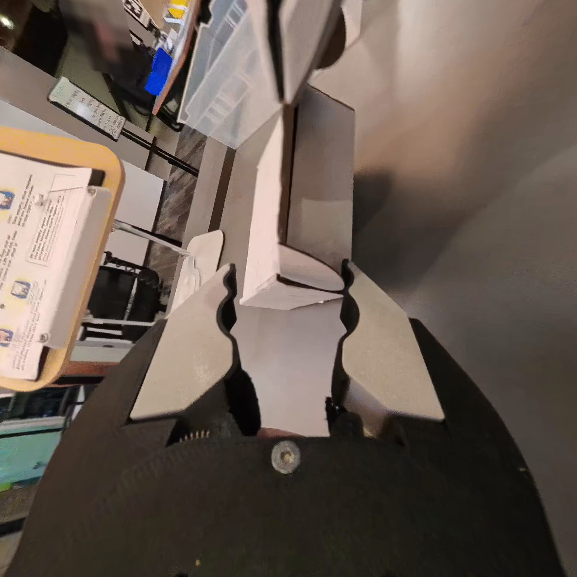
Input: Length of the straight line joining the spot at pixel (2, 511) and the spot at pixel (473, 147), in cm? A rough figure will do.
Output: That's roughly 416cm.
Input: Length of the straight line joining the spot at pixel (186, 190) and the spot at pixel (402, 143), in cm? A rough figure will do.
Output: That's roughly 386cm.
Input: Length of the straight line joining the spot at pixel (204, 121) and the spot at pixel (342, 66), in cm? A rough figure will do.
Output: That's roughly 23cm.
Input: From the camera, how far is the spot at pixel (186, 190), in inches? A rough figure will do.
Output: Looks like 137in.
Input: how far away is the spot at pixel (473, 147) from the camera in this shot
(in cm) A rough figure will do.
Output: Roughly 16cm.
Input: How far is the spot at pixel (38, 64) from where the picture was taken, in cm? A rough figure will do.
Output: Maybe 478cm.
